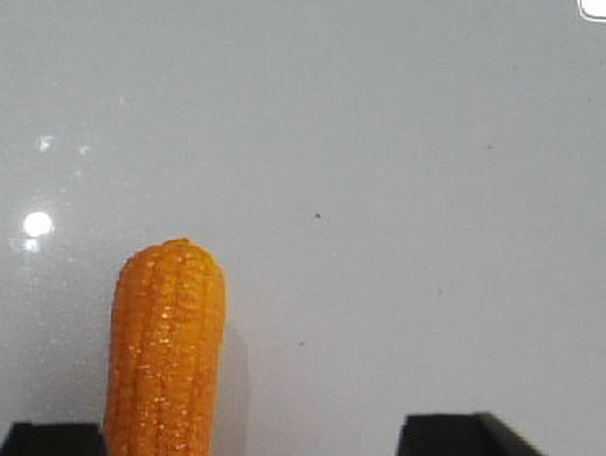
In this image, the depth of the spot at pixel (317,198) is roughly 0.380 metres.
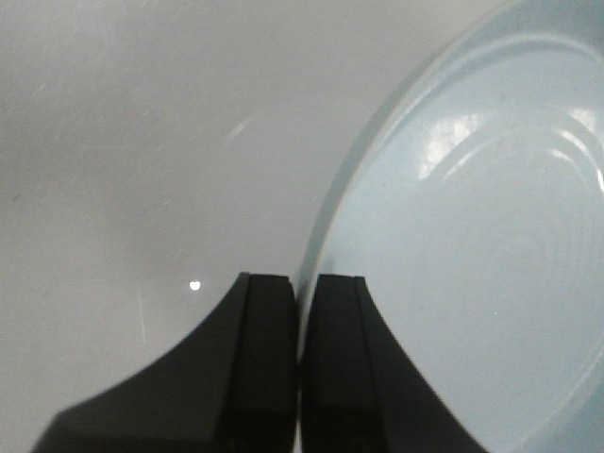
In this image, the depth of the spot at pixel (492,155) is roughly 0.145 metres.
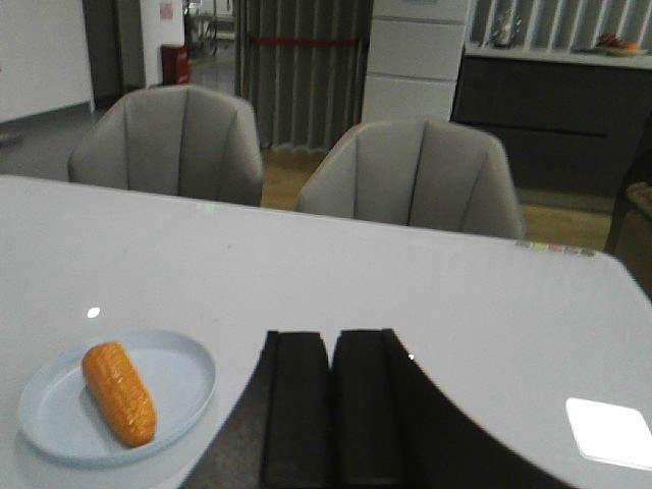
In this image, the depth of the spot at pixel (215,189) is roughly 1.288 metres.
